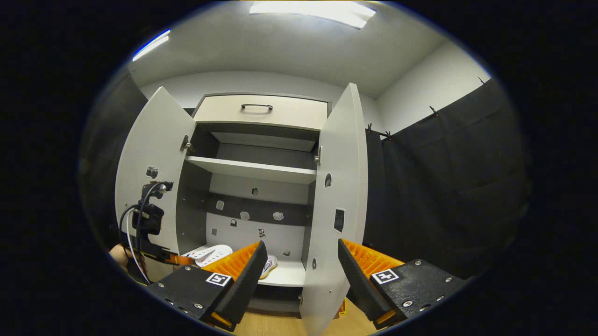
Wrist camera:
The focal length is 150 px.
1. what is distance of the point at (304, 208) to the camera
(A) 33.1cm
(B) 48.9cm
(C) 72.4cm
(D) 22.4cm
(C) 72.4cm
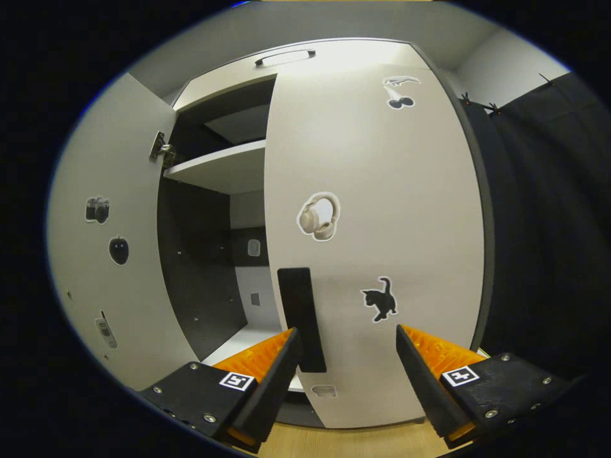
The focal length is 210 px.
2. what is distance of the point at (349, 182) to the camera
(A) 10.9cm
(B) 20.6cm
(B) 20.6cm
